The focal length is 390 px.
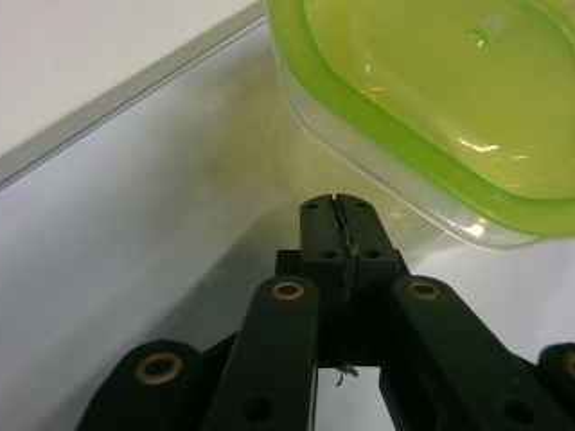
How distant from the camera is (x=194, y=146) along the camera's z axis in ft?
0.434

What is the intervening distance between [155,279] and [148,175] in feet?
0.112

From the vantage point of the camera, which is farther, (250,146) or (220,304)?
(250,146)

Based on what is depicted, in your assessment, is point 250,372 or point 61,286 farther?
point 61,286

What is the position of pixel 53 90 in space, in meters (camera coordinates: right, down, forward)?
(-0.068, -0.036, 0.115)

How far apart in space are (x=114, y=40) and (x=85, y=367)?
0.099 metres

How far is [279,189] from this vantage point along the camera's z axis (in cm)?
13.3

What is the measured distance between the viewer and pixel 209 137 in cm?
13.5

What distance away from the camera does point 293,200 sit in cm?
13.0

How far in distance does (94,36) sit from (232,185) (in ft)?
0.213

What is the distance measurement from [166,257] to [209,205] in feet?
0.070

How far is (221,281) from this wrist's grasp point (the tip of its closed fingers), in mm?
34

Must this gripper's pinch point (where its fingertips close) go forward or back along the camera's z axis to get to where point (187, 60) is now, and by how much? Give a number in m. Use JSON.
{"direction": "forward", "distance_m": 0.028}

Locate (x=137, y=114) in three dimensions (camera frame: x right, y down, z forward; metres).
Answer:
(-0.051, -0.034, 0.133)

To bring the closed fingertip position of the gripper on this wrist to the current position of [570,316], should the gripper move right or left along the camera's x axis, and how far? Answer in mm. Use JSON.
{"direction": "right", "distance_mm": 89}

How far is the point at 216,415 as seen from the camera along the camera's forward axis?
0.047 metres

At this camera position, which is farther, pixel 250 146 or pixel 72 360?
pixel 250 146

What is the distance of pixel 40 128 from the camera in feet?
0.358

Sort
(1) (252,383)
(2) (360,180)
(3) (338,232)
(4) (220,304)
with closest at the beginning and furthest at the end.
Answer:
(1) (252,383)
(3) (338,232)
(4) (220,304)
(2) (360,180)

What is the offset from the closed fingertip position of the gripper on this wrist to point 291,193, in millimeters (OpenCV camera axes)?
(-11, -15, 15)

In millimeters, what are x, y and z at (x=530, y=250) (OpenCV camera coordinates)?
(93, 13, 145)

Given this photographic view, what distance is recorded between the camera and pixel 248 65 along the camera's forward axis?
153 mm

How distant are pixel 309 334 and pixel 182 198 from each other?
76 millimetres

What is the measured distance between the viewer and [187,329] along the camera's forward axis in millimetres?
107

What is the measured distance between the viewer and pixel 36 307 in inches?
3.99

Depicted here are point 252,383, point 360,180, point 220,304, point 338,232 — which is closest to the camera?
point 252,383

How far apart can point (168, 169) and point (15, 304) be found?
0.055 metres
